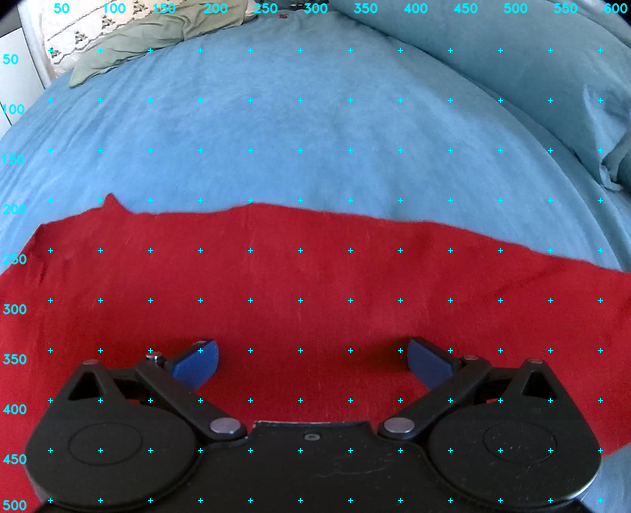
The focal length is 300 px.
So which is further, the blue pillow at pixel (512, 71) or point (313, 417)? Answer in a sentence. I'd go with the blue pillow at pixel (512, 71).
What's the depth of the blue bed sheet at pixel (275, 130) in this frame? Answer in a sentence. The blue bed sheet at pixel (275, 130) sits about 0.240 meters away.
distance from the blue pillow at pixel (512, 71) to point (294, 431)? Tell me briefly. ~0.376 meters
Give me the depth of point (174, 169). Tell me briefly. Approximately 0.224 meters.
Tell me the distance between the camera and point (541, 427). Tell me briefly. 0.048 meters, roughly.
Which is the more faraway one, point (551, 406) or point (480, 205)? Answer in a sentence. Point (480, 205) is further away.
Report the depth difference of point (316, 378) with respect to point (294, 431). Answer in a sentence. Point (316, 378) sits 0.074 meters further back.
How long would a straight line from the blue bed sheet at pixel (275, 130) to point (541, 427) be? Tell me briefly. Roughly 0.269 meters in a straight line.
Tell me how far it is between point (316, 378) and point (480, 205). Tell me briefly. Around 0.164 meters, point to point.
